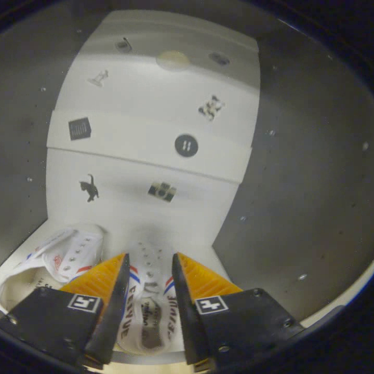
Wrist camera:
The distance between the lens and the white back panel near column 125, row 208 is 25.1 centimeters.
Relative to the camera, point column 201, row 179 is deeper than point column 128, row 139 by 4.5 centimeters.
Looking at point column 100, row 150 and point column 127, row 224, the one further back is point column 127, row 224.
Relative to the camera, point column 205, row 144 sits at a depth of 24.5 centimeters.
